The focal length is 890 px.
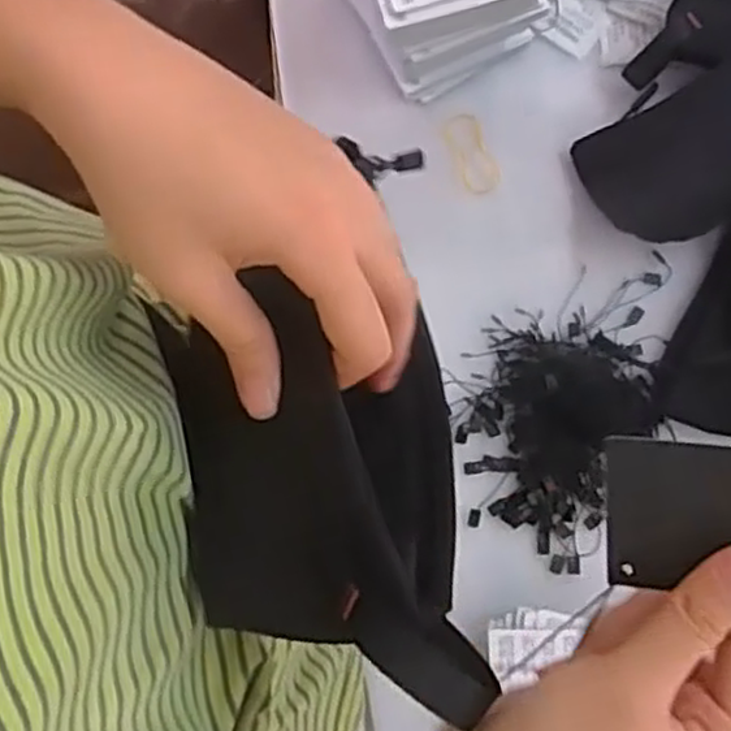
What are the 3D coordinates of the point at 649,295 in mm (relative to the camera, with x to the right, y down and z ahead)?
(176, -44, 543)

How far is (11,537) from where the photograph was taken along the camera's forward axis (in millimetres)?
244

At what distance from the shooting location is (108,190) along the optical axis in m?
0.26

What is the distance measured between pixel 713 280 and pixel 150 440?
0.36 metres

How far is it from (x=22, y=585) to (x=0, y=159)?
0.734 feet

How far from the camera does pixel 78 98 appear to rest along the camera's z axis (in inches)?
9.76

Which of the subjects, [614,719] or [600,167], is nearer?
[614,719]

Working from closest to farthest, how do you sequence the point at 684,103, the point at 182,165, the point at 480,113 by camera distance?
the point at 182,165 < the point at 684,103 < the point at 480,113

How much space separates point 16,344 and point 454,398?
30.9 cm

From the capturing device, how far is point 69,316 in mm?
292

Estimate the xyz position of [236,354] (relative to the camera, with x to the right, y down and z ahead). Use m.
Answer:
(-0.042, -0.004, 0.296)

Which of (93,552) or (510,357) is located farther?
(510,357)

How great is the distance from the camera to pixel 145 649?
0.30 metres

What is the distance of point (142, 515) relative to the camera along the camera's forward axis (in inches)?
12.00

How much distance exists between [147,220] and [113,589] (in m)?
0.12

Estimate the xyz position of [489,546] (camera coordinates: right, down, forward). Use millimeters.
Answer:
(73, 104, 529)

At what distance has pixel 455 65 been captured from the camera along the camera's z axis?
1.842ft

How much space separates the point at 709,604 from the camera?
267 millimetres

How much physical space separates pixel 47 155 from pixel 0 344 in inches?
6.90

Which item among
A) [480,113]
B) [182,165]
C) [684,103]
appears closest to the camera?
[182,165]

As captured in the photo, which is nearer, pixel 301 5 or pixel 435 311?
pixel 435 311

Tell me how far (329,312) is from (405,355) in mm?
59

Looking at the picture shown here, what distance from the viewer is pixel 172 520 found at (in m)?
0.33
